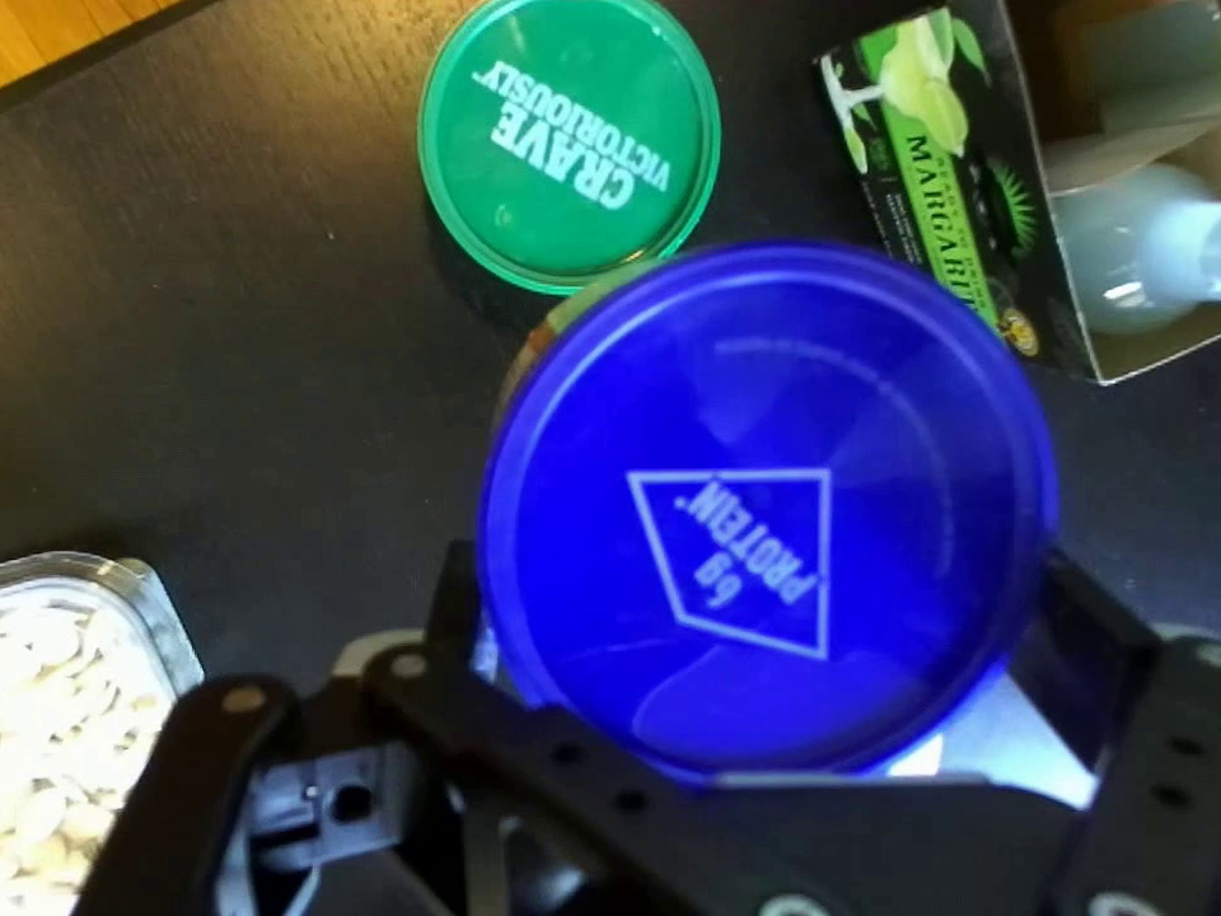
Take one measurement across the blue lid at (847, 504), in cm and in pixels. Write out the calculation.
Physical size ≈ 8.7 cm
Endpoints: (479, 523), (1054, 494)
Size in pixels = √((1054 - 479)² + (523 - 494)²) = 576 px
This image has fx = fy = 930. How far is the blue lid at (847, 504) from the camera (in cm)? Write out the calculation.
Depth = focal length · physical size / size in pixels = 930 · 8.7 / 576 = 14.0 cm
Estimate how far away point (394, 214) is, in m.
0.329
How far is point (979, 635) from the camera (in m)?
0.146
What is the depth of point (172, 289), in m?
0.325
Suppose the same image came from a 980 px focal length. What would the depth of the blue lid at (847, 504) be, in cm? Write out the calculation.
Depth = focal length · physical size / size in pixels = 980 · 8.7 / 576 = 14.8 cm
